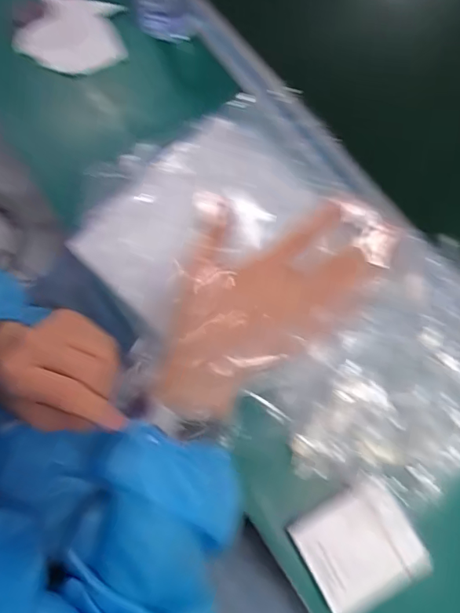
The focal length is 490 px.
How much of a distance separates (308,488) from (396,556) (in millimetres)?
96

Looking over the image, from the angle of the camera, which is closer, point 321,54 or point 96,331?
point 96,331

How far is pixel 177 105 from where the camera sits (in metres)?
0.640

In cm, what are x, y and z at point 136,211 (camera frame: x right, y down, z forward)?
(-11.3, -11.6, 58.9)

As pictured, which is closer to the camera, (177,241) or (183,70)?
(177,241)

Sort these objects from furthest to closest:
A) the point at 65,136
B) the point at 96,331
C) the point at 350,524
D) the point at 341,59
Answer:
the point at 341,59 → the point at 65,136 → the point at 350,524 → the point at 96,331

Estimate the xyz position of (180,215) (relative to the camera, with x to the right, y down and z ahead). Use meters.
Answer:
(-0.059, -0.109, 0.576)

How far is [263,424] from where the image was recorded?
51.2 centimetres

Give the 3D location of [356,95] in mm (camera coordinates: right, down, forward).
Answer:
(327, -547, 1237)

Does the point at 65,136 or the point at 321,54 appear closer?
the point at 65,136

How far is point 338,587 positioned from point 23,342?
0.347 m

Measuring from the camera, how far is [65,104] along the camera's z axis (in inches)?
25.71

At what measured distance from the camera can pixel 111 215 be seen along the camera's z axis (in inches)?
23.13

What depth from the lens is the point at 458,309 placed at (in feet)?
1.598

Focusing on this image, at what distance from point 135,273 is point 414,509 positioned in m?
0.390

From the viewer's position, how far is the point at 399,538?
1.507ft

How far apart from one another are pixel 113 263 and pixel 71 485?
0.797ft

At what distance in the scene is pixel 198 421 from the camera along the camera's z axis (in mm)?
345

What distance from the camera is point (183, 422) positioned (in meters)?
0.345

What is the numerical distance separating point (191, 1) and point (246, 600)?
2.509ft

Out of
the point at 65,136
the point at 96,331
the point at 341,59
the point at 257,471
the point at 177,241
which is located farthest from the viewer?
the point at 341,59

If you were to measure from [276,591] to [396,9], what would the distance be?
1.044 m

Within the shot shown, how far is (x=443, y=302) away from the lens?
0.490 meters
